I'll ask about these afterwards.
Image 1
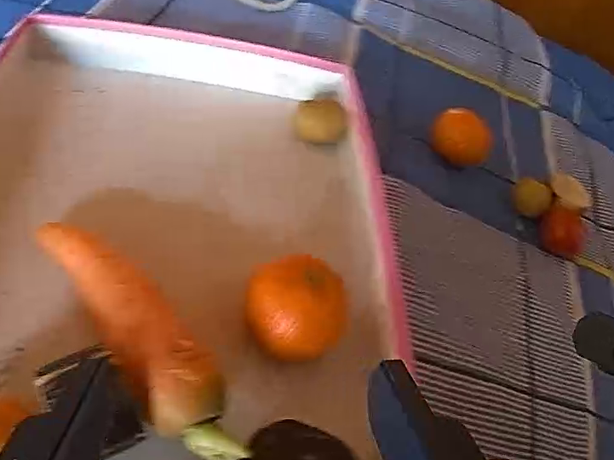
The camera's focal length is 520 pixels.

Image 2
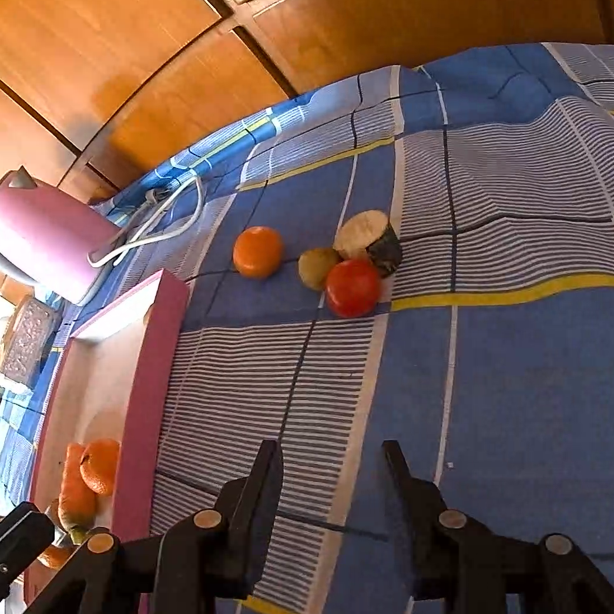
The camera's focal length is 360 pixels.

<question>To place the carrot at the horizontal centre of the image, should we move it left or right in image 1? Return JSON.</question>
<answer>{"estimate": "right"}</answer>
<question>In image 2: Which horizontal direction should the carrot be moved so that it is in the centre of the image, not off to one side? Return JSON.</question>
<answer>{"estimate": "right"}</answer>
